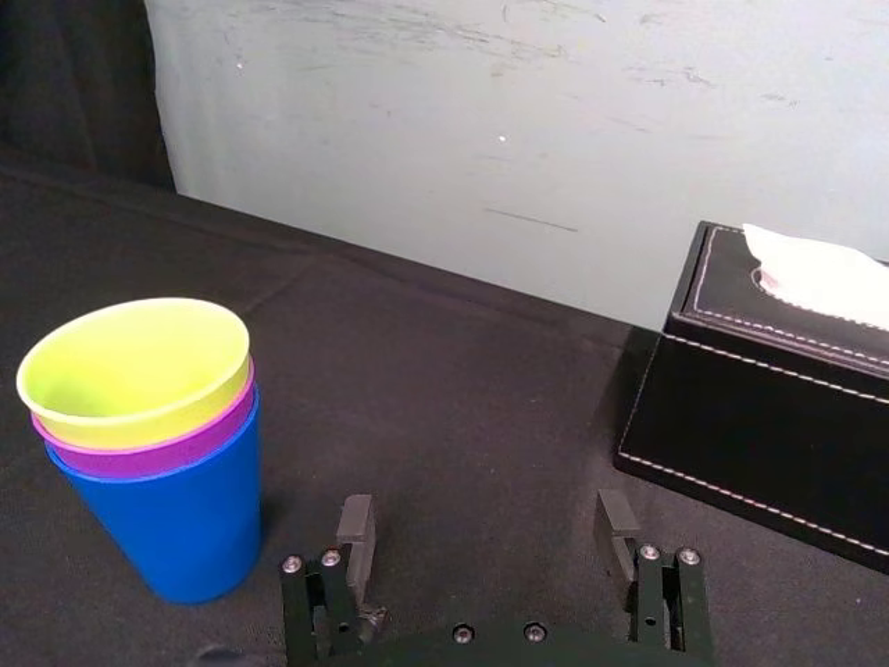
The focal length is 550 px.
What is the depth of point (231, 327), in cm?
18.4
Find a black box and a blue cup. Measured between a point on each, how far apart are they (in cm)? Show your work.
Black box: pixel (760, 413), depth: about 23.3 cm
Blue cup: pixel (184, 524), depth: about 17.5 cm
Gap in the image plane: about 22.1 cm
Depth gap = 23.3 - 17.5 = 5.8 cm
Total distance = sqrt(gap in the image plane^2 + depth gap^2) = sqrt(22.1^2 + 5.8^2) = 22.8 cm
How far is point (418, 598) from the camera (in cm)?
22.0
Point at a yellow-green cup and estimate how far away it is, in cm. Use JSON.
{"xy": [134, 374], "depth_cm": 19.5}
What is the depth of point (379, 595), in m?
0.22
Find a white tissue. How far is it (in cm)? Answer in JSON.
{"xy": [828, 278], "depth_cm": 24.6}
